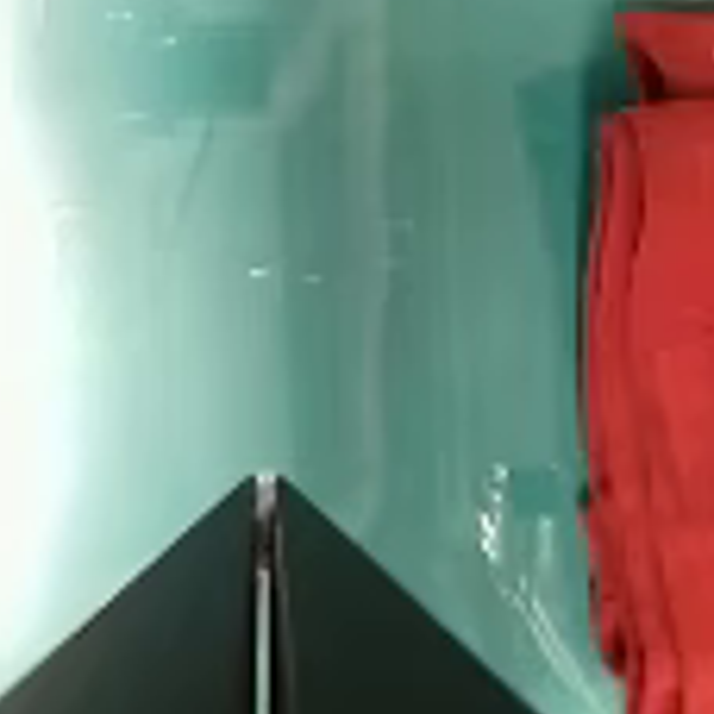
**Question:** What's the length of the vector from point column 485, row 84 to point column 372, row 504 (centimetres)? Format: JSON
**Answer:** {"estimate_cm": 10.9}

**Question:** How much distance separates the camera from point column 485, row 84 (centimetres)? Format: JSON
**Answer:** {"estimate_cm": 35.5}

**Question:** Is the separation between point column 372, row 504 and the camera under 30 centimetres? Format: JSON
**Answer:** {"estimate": false}

